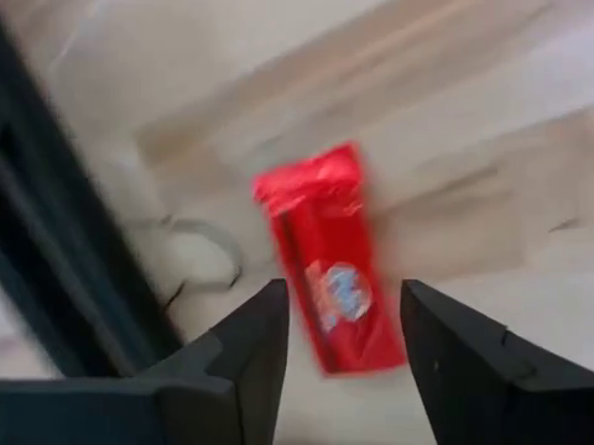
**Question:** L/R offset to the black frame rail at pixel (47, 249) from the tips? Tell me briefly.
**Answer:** Should be 4.9 inches to the left.

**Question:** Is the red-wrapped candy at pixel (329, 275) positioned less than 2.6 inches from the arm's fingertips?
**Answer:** yes

